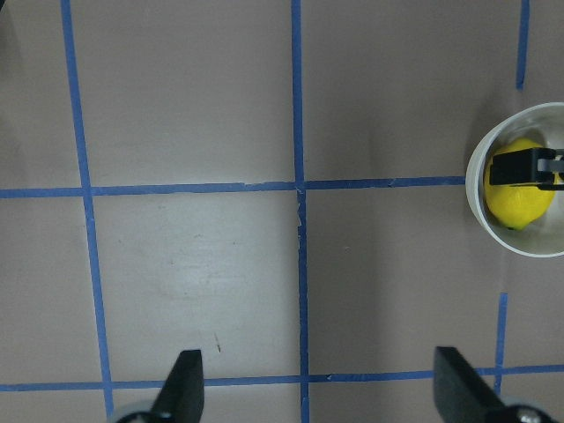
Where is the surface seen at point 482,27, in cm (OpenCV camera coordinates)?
(21.1, -19.8, 43.4)

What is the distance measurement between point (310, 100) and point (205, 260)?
0.708ft

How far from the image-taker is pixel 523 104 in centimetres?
44.9

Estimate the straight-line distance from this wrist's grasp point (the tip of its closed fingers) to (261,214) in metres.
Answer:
0.312

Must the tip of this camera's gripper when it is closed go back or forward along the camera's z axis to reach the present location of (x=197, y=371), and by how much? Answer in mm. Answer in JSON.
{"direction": "back", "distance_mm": 20}

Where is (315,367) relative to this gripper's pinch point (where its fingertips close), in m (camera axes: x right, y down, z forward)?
(0.025, 0.130, 0.339)

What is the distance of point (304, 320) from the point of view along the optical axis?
1.601 ft

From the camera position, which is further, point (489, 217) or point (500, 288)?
point (500, 288)

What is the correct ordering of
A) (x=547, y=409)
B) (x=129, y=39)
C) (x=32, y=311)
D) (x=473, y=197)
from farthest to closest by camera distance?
1. (x=547, y=409)
2. (x=32, y=311)
3. (x=129, y=39)
4. (x=473, y=197)

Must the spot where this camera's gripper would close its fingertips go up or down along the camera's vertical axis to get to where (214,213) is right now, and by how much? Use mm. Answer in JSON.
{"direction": "up", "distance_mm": 57}

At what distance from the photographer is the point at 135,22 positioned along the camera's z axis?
0.426 m

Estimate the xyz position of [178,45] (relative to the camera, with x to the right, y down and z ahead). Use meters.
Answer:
(-0.112, -0.177, 0.431)

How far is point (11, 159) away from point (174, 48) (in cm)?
21.7

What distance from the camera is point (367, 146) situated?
453mm

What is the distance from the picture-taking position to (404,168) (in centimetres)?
45.8

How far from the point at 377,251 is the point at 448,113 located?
172mm

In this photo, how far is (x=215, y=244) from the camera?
469 millimetres

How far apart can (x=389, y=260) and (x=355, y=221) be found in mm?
62

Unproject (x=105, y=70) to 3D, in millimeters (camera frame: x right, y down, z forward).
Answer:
(-190, -151, 434)

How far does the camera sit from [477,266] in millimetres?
481

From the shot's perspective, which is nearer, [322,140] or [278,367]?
[322,140]

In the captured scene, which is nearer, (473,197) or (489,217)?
(473,197)

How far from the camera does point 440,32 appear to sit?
43.4 centimetres

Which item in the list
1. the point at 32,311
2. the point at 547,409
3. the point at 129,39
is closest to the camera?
the point at 129,39

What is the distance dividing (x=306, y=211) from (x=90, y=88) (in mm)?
269

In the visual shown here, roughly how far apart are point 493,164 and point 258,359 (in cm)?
34.1

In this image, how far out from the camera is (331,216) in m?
0.466
